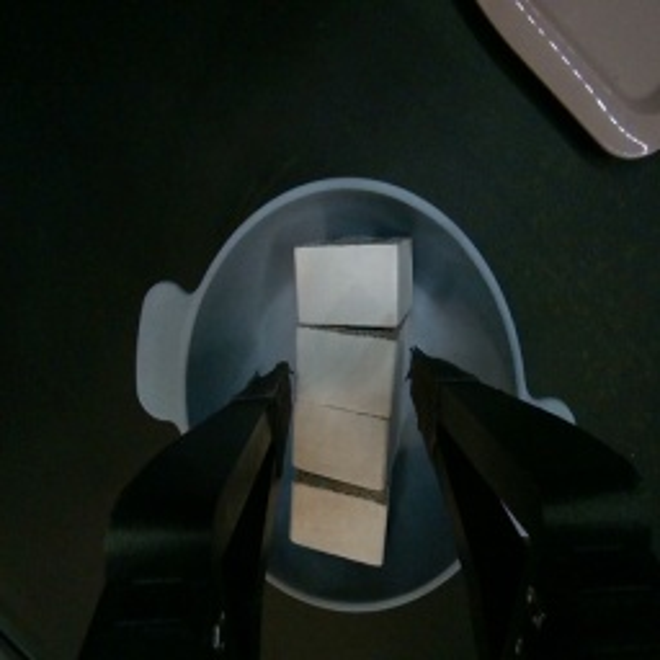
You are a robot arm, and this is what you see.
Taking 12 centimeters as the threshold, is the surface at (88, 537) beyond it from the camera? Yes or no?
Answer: Yes
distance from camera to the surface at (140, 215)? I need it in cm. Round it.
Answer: 20 centimeters
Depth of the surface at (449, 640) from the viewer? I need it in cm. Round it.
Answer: 21 centimeters
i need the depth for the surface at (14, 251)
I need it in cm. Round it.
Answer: 21 centimeters
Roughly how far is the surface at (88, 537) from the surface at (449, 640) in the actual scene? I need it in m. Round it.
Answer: 0.20 meters
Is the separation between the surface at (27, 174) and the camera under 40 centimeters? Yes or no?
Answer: Yes
